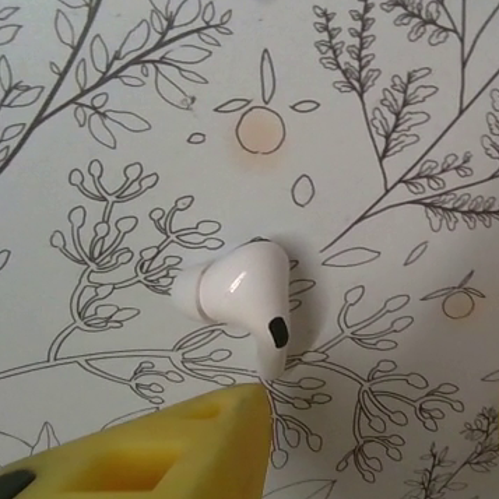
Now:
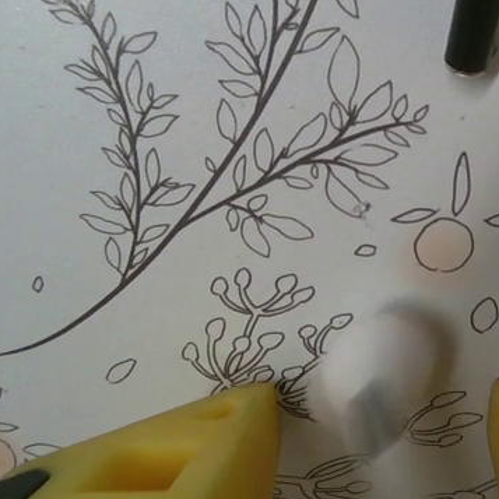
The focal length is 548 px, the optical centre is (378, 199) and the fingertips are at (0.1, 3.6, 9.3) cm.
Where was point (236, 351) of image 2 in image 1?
[98, 236]
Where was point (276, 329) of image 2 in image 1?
[129, 213]
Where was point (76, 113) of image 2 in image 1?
out of view
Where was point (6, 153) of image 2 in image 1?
out of view
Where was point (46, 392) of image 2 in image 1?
out of view
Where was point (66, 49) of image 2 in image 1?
out of view
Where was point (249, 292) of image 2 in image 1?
[102, 181]
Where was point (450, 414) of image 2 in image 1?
[288, 282]
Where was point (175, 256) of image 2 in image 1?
[34, 152]
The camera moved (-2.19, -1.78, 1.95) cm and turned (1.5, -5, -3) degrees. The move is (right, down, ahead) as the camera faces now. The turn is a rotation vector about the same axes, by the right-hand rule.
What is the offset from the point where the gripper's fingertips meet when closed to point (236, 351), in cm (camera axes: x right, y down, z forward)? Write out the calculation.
Same point in image 1: (98, 236)
Lens distortion: small
With the camera's turn undone = (98, 236) rotated by (-1.5, 5, 3) degrees = (154, 236)
Parallax in y = 236 - 351 = -115 px
Pixels from centre = 236 - 199 = 37 px
Depth = (focal length · move down - pixels from centre · move ahead) / parallax = (548 · (-1.78) - 37 · 1.95) / (-115) = (-975.44 - 72.15) / (-115) = -1047.59 / (-115) = 9.1 cm
Right of the camera = (x - centre x) · depth / focal length = (236 - 378) · 9.1 / 548 = -2.4 cm
Down from the camera = (y - centre y) · depth / focal length = (351 - 199) · 9.1 / 548 = 2.5 cm
Offset = (right, down, depth) - fingertips = (-2.4, 2.5, 9.1) - (0.1, 3.6, 9.3) = (-2.5, -1.1, -0.2) cm
Is that point where the fingertips would close? maybe
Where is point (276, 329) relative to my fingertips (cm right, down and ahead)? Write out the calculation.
Same point in image 1: (129, 213)
Lens distortion: small
With the camera's turn undone = (129, 213) rotated by (-1.5, 5, 3) degrees = (184, 215)
Parallax in y = 215 - 329 = -114 px
Pixels from centre = 215 - 199 = 16 px
Depth = (focal length · move down - pixels from centre · move ahead) / parallax = (548 · (-1.78) - 16 · 1.95) / (-114) = (-975.44 - 31.2) / (-114) = -1006.64 / (-114) = 8.8 cm
Right of the camera = (x - centre x) · depth / focal length = (276 - 378) · 8.8 / 548 = -1.6 cm
Down from the camera = (y - centre y) · depth / focal length = (329 - 199) · 8.8 / 548 = 2.1 cm
Offset = (right, down, depth) - fingertips = (-1.6, 2.1, 8.8) - (0.1, 3.6, 9.3) = (-1.7, -1.5, -0.5) cm
Is that point where the fingertips would close? maybe
